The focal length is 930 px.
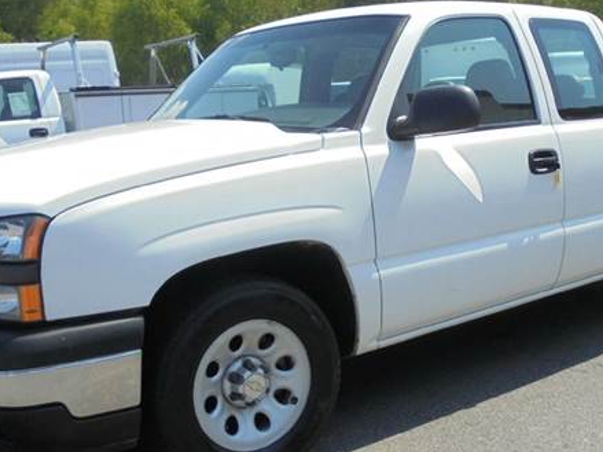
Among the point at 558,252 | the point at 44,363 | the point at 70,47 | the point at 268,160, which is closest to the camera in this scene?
the point at 44,363

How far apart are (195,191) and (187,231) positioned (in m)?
0.16

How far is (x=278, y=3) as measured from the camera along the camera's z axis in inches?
1869

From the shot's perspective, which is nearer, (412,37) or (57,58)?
(412,37)

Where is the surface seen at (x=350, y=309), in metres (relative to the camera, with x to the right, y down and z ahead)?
(0.22, 0.37, 4.06)

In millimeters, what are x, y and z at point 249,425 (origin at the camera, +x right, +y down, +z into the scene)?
(-214, 817, 3779)

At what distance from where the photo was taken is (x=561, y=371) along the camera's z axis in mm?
5109

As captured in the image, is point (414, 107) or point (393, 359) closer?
point (414, 107)

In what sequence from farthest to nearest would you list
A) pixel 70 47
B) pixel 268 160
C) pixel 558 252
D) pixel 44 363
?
pixel 70 47
pixel 558 252
pixel 268 160
pixel 44 363

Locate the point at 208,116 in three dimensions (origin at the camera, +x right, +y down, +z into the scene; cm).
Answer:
(-46, -54, 470)

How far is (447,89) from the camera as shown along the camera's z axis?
13.1 feet

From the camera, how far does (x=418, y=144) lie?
168 inches

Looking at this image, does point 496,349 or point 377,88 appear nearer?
point 377,88

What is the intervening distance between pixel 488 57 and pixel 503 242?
3.24ft

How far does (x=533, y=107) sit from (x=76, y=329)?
2765 mm

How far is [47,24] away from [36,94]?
61.6m

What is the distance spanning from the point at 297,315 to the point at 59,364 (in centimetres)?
102

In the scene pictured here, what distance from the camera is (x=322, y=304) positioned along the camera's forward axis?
13.6 feet

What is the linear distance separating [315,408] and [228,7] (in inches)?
1967

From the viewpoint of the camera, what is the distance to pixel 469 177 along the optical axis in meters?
4.42

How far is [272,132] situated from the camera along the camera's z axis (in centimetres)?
402

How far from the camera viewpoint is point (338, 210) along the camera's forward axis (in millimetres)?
3933

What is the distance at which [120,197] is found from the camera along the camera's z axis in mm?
3371
